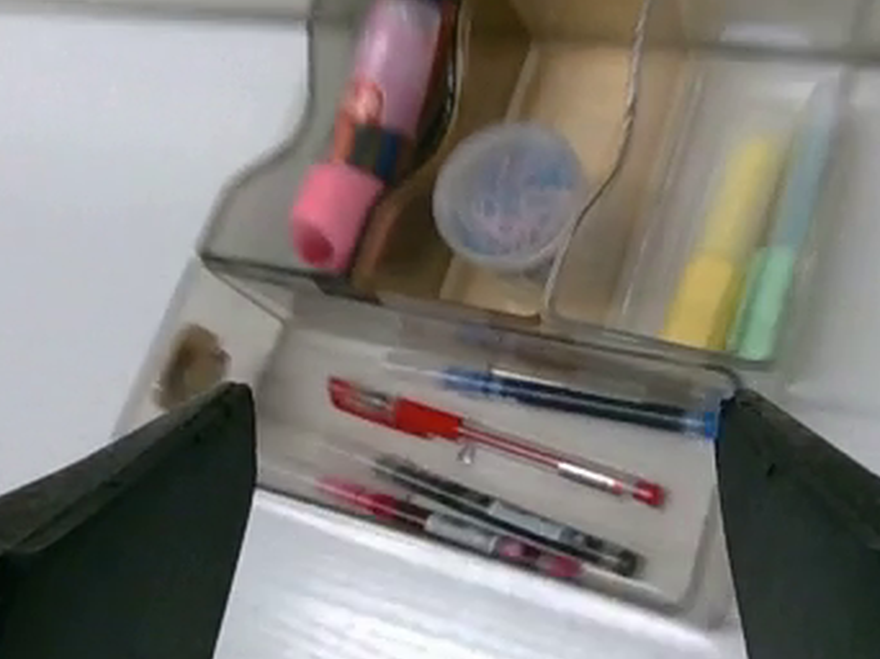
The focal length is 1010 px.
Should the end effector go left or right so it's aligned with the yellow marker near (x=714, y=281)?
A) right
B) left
A) right
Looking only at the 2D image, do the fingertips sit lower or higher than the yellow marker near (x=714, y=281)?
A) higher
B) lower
B) lower
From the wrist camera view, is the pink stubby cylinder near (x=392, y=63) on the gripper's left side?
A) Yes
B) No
A) Yes
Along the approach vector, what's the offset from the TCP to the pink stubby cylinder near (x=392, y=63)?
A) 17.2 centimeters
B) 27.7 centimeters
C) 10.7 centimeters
B) 27.7 centimeters
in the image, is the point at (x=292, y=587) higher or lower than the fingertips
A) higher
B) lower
B) lower
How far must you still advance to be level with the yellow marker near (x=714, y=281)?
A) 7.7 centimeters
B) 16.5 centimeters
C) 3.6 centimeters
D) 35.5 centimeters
B) 16.5 centimeters
